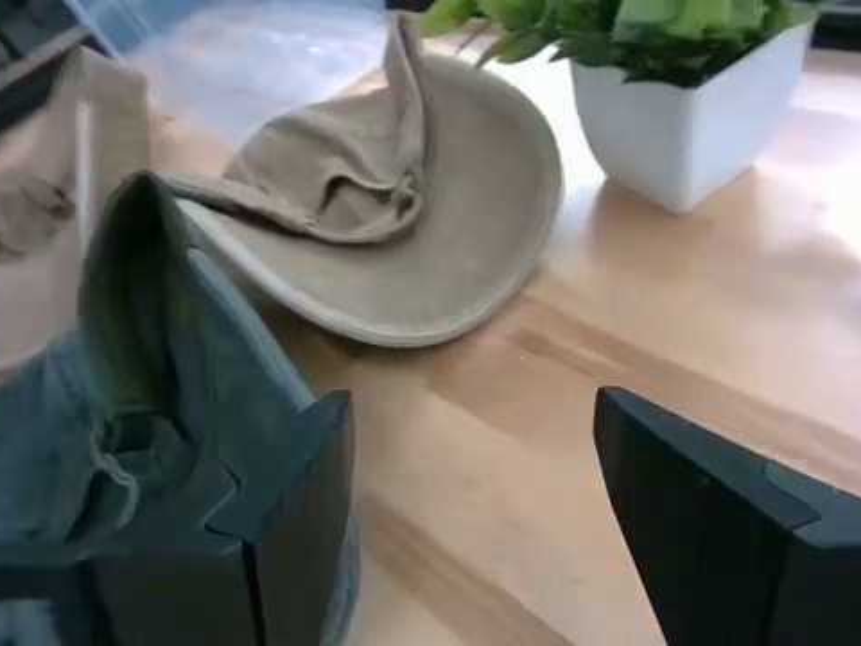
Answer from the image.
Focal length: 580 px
State whether the loose dark green hat at [74, 431] appears left or right of the gripper.
Left
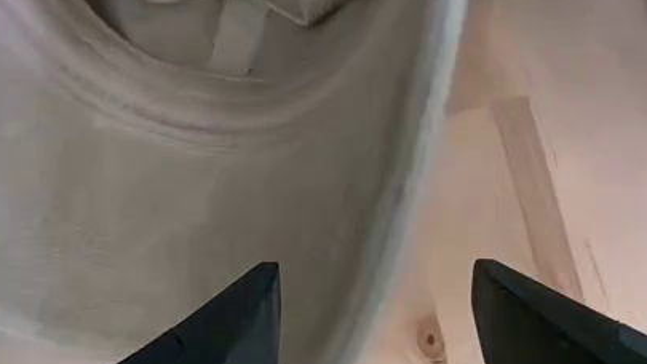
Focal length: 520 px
State whether the tan hat at [117, 170] appears left or right of the gripper.
Left
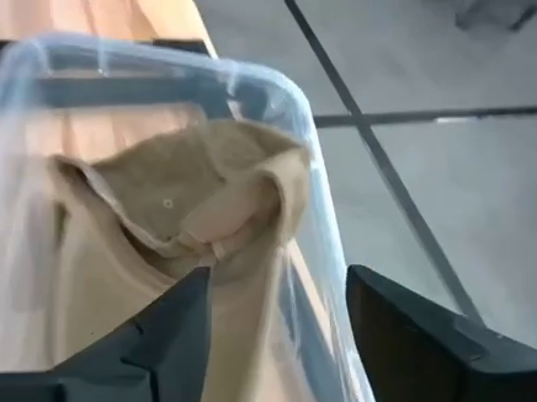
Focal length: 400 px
State whether the tan hat at [180, 234] appears left or right of the gripper.
Left
